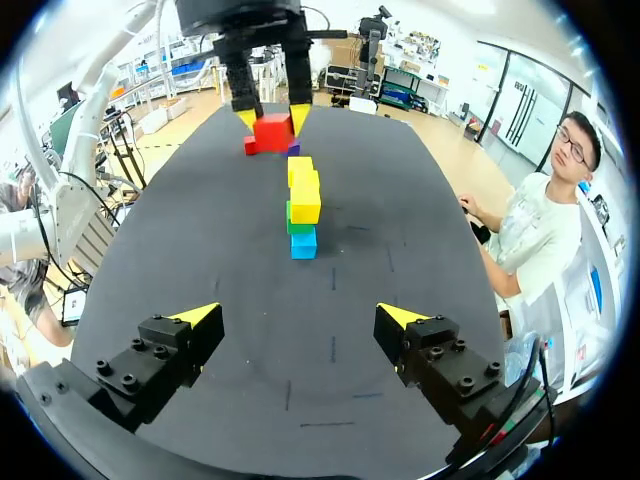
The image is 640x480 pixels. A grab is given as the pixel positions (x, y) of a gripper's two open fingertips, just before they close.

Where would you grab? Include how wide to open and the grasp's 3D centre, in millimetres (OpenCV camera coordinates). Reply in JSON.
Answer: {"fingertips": [[279, 197], [324, 197]], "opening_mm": 56, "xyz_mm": [-5, -44, 260]}

